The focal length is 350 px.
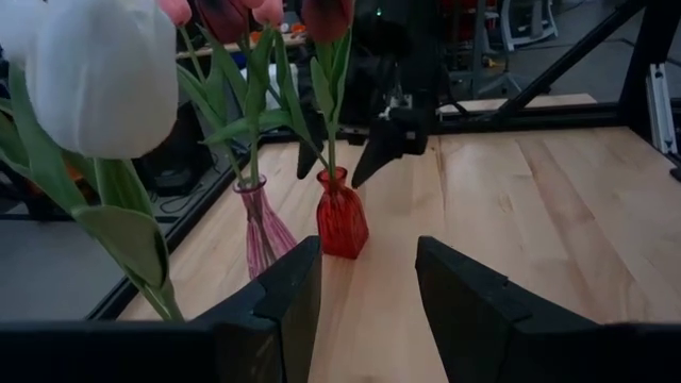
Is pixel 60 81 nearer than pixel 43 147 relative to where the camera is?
Yes

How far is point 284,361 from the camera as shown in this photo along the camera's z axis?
0.062 meters

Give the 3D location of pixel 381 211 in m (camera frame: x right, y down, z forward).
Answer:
(0.058, 0.025, 0.517)

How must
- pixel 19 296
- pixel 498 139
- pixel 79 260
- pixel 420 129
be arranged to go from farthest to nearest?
pixel 79 260 > pixel 19 296 > pixel 498 139 > pixel 420 129

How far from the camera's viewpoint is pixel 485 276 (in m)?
0.077

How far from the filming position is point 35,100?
8.3 cm

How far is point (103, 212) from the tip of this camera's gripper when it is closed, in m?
0.090

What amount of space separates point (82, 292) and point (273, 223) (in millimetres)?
1797

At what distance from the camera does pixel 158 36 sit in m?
0.085

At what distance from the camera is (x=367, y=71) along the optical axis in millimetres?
388

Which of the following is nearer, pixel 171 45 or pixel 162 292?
pixel 171 45

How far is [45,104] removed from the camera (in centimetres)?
8.2

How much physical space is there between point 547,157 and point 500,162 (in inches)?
2.93

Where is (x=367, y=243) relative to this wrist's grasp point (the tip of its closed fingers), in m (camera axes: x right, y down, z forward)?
(0.023, 0.046, 0.354)

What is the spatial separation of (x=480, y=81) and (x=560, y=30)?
66.8 centimetres

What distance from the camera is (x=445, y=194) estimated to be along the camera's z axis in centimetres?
52.9

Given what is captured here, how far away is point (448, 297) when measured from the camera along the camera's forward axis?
3.28 inches

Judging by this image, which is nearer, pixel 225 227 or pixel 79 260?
pixel 225 227

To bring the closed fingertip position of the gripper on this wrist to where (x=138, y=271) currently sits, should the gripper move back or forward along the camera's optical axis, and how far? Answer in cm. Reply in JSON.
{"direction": "forward", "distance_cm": 3.3}

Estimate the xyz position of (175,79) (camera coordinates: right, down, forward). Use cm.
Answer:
(-4.8, -3.3, 9.7)

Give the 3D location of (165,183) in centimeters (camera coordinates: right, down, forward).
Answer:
(-120.1, -7.4, 232.0)

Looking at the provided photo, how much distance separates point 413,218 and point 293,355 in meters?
0.438

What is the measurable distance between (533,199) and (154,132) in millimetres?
505

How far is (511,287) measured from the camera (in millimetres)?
71

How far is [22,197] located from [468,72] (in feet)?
11.137

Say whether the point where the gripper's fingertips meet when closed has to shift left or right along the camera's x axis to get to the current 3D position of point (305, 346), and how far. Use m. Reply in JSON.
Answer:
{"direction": "left", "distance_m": 0.019}

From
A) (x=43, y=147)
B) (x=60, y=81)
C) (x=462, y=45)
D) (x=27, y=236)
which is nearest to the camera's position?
(x=60, y=81)
